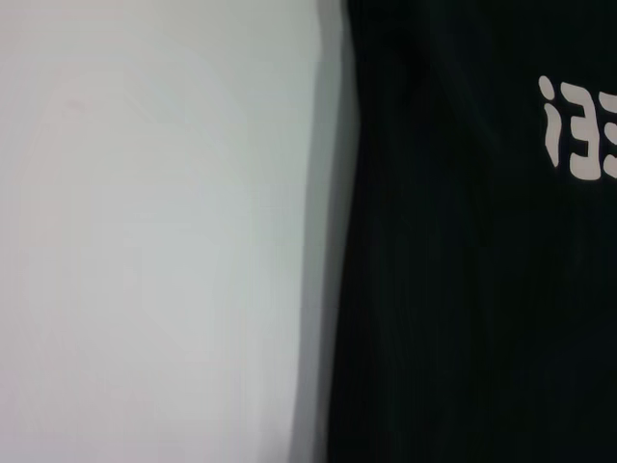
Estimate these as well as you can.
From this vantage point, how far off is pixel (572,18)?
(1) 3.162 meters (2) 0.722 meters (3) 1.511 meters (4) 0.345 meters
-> (4) 0.345 meters
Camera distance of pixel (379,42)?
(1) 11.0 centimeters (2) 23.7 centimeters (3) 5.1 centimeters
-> (2) 23.7 centimeters
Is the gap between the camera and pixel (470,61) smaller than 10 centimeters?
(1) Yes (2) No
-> (2) No
